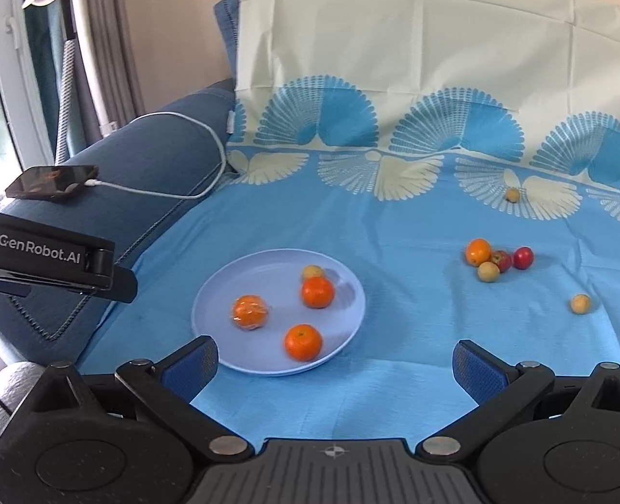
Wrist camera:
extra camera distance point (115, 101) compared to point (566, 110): 39.5cm
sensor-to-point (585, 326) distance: 33.8cm
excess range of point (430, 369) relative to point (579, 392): 26.6cm
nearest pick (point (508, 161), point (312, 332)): point (312, 332)
